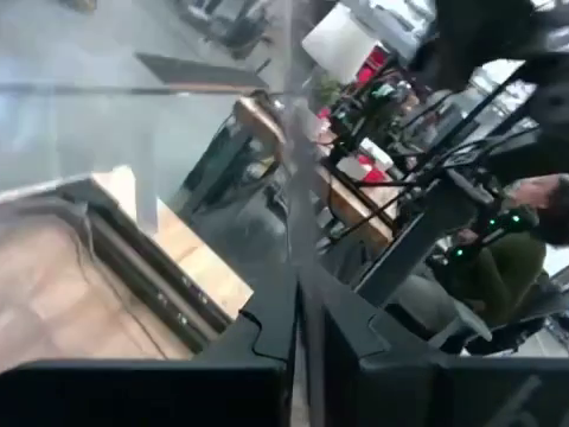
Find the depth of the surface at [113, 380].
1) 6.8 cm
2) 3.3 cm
2) 3.3 cm
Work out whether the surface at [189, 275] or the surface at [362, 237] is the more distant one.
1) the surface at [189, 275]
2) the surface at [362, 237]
2) the surface at [362, 237]
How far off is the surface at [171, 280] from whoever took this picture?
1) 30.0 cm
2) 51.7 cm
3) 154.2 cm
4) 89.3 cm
2) 51.7 cm
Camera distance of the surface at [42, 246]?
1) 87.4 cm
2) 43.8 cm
2) 43.8 cm
